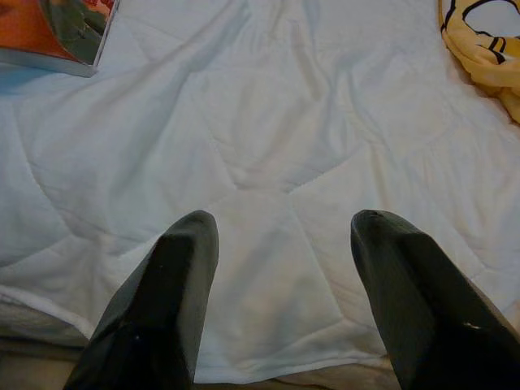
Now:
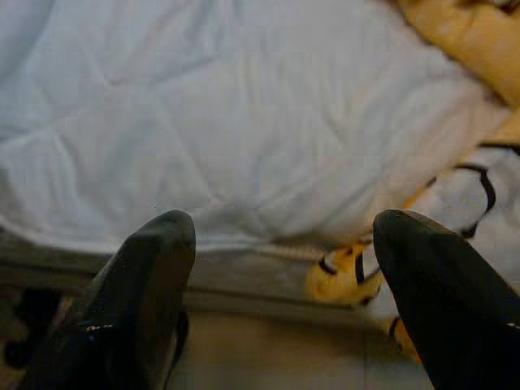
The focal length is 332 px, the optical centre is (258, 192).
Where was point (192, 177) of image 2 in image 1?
[323, 295]
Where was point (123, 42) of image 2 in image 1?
[250, 139]
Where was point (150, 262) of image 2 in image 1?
on the gripper
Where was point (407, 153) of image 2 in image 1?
out of view
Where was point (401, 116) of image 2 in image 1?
out of view
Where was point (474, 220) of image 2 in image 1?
out of view
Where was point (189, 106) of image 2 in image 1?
[321, 214]
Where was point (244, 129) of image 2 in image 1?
hidden
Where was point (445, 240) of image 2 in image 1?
on the gripper
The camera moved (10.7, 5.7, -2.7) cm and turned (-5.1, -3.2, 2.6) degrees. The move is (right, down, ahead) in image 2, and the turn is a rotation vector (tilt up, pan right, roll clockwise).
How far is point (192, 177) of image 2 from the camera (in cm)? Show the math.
Match in image 1: (323, 295)
Lens distortion: small
Corrected for the turn = (323, 295) rotated by (5.1, 3.2, -2.6) degrees = (345, 261)
Shift in x = 345 - 192 = 153 px
Pixels from centre = 345 - 258 = 87 px
Depth = (focal length * move right - pixels from centre * move ahead) / shift = (332 * 10.7 - 87 * (-2.7)) / 153 = (3552.4 - (-234.9)) / 153 = 3787.3 / 153 = 24.8 cm
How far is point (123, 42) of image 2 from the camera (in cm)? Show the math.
Match in image 1: (250, 139)
Lens distortion: small
Corrected for the turn = (250, 139) rotated by (5.1, 3.2, -2.6) degrees = (265, 108)
Shift in x = 265 - 123 = 142 px
Pixels from centre = 265 - 258 = 7 px
Depth = (focal length * move right - pixels from centre * move ahead) / shift = (332 * 10.7 - 7 * (-2.7)) / 142 = (3552.4 - (-18.9)) / 142 = 3571.3 / 142 = 25.2 cm
